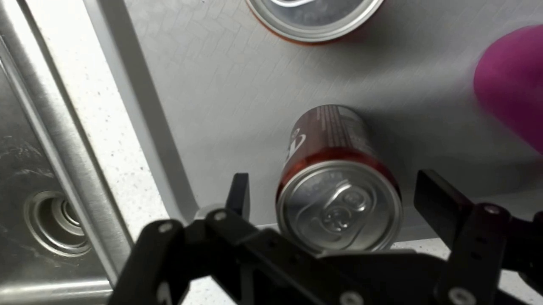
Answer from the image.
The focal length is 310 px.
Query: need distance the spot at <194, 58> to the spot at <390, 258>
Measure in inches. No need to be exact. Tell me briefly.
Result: A string stretched from the spot at <194, 58> to the spot at <390, 258> would measure 7in.
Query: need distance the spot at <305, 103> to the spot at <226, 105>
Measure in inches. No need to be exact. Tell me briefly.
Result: A string stretched from the spot at <305, 103> to the spot at <226, 105> would measure 2in.
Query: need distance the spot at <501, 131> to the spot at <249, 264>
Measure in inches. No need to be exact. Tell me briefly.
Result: A string stretched from the spot at <501, 131> to the spot at <249, 264> would measure 8in.
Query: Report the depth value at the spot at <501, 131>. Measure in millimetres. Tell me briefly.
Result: The camera sees the spot at <501, 131> at a depth of 213mm.
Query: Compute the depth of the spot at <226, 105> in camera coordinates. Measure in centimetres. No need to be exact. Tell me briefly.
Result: The spot at <226, 105> has a depth from the camera of 23cm.
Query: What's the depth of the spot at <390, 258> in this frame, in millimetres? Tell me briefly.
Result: The estimated depth of the spot at <390, 258> from the camera is 92mm.
